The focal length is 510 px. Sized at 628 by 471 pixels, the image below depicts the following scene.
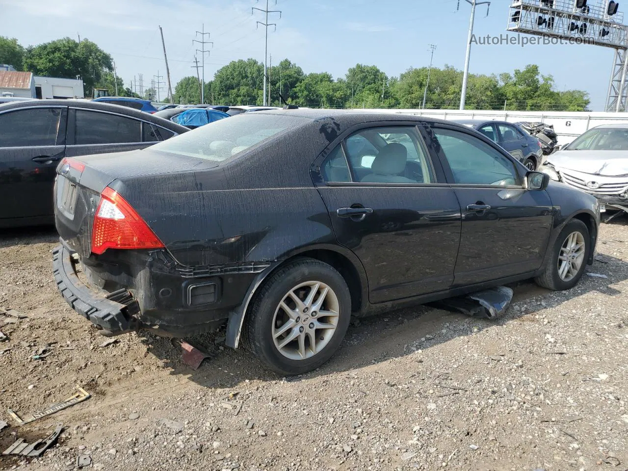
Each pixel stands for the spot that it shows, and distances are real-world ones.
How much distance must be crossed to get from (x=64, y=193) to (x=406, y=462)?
2.62 m

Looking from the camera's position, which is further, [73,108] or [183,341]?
[73,108]

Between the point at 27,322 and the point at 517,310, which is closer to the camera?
the point at 27,322

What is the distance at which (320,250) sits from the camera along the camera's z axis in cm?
326

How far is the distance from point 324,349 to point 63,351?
70.2 inches

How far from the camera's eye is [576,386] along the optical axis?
3.33 meters

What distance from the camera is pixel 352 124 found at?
11.6 feet

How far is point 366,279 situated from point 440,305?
1337mm

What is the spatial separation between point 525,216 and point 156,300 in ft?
10.5

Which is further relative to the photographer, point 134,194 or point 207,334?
point 207,334

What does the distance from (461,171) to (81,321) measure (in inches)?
127

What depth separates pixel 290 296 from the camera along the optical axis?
312cm

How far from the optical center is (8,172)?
549 cm

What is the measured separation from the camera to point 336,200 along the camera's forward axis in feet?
10.7

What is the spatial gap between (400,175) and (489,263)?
45.4 inches

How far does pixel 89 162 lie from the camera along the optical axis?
10.5 ft

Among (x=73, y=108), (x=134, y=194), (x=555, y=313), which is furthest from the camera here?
(x=73, y=108)

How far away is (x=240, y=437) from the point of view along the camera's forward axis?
2666 millimetres

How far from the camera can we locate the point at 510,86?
65062 millimetres

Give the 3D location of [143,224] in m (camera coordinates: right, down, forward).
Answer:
(-0.89, -0.06, 2.63)

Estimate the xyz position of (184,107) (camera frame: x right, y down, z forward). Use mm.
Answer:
(-5634, -5549, 22078)

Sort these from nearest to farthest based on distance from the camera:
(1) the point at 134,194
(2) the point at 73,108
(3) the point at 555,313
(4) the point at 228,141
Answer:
(1) the point at 134,194 < (4) the point at 228,141 < (3) the point at 555,313 < (2) the point at 73,108

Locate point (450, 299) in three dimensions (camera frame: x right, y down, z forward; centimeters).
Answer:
(119, 56, 445)
